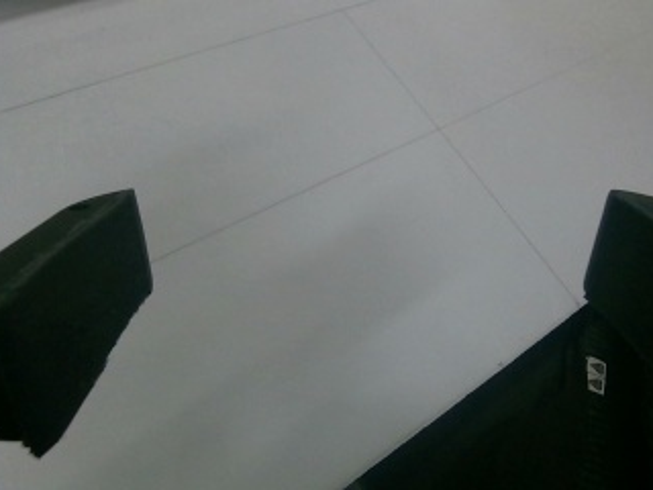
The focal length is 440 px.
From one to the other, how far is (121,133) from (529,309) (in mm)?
195

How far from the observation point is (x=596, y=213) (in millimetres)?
217

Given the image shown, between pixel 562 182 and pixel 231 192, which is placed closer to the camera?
pixel 231 192

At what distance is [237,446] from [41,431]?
0.329ft

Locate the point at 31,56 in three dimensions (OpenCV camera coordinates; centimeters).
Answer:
(-13.6, -8.7, 20.6)

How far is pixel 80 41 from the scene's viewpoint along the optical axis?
0.702ft

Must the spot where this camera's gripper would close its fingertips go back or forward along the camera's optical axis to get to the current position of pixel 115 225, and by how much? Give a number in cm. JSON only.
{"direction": "back", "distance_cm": 2.9}

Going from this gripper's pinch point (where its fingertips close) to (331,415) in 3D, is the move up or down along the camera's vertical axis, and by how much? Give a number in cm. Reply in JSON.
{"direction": "down", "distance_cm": 6.7}

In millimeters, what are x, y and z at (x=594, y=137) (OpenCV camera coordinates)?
(147, -59, 237)

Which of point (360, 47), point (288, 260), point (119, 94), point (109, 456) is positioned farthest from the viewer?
point (360, 47)

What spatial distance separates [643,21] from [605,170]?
0.139 m

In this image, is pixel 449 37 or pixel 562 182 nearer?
pixel 562 182

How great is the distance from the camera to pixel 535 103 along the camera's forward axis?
0.791 feet

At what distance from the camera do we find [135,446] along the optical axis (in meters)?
0.148

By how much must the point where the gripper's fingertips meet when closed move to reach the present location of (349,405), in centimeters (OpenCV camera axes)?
(0.1, 6.4, 5.6)

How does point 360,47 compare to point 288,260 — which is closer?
point 288,260

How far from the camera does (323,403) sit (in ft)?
0.533

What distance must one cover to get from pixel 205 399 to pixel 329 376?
4.5cm

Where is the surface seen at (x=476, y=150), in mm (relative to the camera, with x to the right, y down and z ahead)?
(76, -48, 222)

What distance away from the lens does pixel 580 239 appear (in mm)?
209

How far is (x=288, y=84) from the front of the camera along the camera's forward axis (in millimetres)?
221

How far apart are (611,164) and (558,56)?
0.250 feet

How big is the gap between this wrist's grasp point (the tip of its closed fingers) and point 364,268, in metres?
0.081

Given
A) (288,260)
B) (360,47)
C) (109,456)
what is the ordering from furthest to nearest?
(360,47) → (288,260) → (109,456)

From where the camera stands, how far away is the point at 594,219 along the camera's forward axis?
0.215 metres

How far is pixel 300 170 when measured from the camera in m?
0.202

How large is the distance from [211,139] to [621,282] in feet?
0.561
